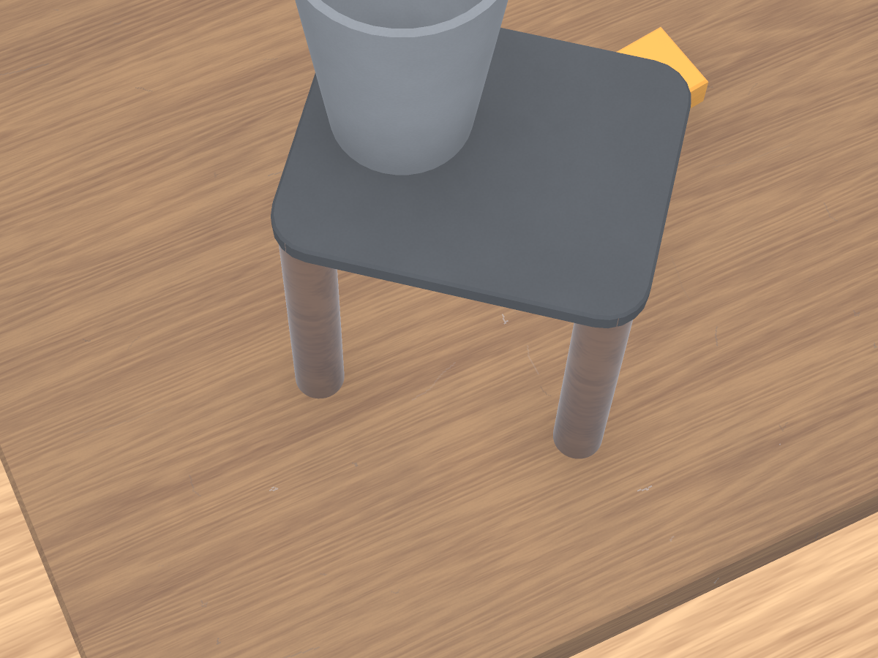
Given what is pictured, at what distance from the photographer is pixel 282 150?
2.442 ft

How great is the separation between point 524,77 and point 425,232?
6.9cm

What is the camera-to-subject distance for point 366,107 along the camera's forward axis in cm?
56.1

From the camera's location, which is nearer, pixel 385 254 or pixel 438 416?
pixel 385 254

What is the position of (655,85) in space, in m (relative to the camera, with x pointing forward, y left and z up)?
(0.620, -0.073, 0.082)

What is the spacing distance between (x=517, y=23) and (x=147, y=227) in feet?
0.586

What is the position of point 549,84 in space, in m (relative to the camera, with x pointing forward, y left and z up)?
(0.619, -0.037, 0.082)

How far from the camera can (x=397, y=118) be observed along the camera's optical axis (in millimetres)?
564

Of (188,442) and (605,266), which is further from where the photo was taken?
(188,442)

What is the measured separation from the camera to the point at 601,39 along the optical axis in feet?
2.530

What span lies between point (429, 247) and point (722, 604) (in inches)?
35.08

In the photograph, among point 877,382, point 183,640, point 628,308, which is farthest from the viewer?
point 877,382

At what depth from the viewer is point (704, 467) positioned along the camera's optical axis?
2.255 feet

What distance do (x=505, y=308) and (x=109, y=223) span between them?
16.0 centimetres

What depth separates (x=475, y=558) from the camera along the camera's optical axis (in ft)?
2.199

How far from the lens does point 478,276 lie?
58.7 centimetres

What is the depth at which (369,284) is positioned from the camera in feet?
2.358

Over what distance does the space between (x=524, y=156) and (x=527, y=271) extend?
0.140 ft

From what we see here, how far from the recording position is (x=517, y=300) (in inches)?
23.01

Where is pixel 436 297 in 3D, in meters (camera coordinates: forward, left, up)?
(0.716, 0.001, 0.012)

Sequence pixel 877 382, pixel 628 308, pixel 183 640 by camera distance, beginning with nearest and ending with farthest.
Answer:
pixel 628 308
pixel 183 640
pixel 877 382

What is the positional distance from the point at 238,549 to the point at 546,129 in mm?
191
